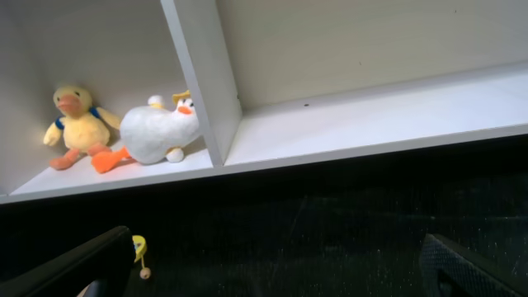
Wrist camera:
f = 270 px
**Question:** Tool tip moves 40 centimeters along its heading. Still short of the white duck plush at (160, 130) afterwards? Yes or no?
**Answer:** No.

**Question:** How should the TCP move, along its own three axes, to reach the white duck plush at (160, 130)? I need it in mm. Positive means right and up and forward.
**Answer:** (-133, -62, 239)

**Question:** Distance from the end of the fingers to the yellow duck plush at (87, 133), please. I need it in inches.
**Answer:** 17.3

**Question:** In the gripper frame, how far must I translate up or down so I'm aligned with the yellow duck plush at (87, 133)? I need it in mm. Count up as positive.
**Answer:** -102

